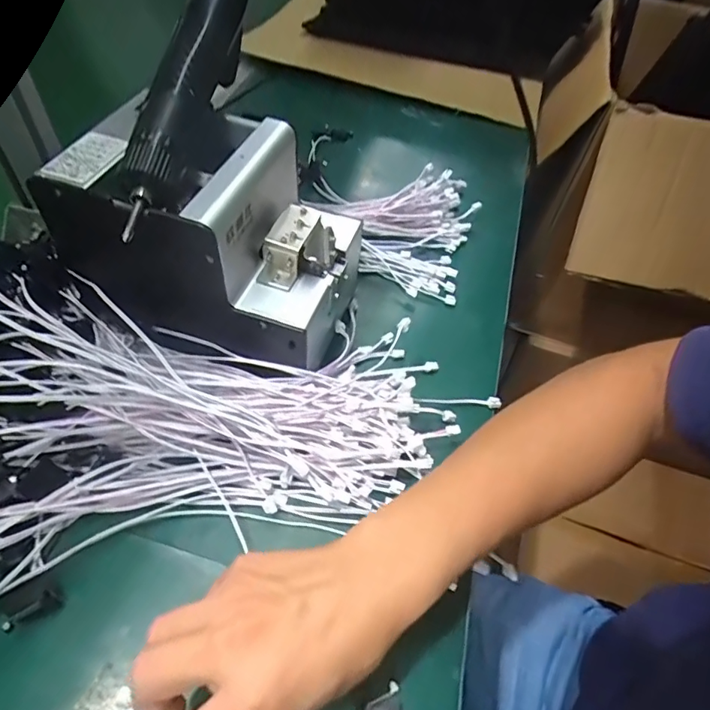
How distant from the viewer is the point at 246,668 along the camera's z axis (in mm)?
212

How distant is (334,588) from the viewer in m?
0.244

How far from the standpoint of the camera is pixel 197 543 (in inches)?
12.58

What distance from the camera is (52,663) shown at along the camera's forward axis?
28.0 cm

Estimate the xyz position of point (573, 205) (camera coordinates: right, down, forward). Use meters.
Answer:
(0.301, -0.206, 0.696)

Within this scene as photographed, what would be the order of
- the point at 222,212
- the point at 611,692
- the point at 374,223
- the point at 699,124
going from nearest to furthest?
the point at 222,212 → the point at 611,692 → the point at 374,223 → the point at 699,124

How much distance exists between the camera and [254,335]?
34.9cm

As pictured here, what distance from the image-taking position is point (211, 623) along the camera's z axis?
0.736 ft

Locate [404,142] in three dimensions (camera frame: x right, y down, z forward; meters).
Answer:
(0.065, -0.281, 0.671)

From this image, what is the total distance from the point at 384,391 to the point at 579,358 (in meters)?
0.619

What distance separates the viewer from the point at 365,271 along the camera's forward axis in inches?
18.67

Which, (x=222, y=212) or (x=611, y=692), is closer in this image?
(x=222, y=212)

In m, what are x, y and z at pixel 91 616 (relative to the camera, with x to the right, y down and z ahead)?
(-0.154, 0.153, 0.297)

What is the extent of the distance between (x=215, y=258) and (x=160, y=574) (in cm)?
19.6

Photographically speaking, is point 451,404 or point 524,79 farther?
point 524,79

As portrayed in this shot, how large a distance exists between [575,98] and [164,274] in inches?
22.73

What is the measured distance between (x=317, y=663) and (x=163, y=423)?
16.7 centimetres

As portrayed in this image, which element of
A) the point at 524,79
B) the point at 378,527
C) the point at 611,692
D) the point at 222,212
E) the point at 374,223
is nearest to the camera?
the point at 378,527

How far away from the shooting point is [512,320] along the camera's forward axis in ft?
2.876

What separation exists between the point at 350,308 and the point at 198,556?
0.764 ft

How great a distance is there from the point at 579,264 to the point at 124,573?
822 millimetres

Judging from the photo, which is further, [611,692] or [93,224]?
[611,692]

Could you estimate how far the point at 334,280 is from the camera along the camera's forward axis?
0.367 metres
